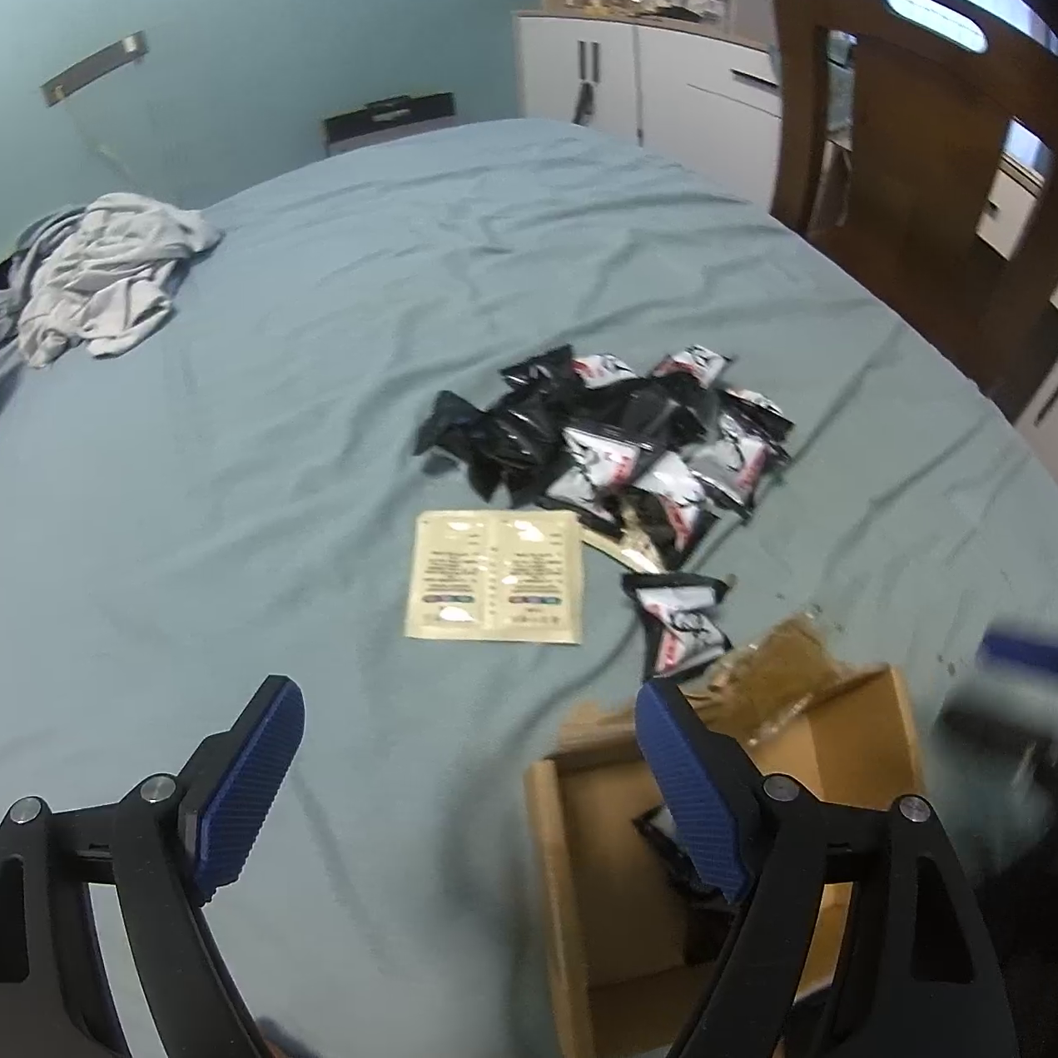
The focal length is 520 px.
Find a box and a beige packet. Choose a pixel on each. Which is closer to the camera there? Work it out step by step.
Box: pixel (599, 856), depth: about 20.6 cm
Beige packet: pixel (493, 574), depth: about 27.8 cm
Comparison: 20.6 < 27.8
Answer: box
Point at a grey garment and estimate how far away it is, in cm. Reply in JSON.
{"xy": [95, 274], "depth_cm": 42.7}
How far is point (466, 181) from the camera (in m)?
0.546
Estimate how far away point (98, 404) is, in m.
0.396
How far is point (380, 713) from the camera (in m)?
0.246
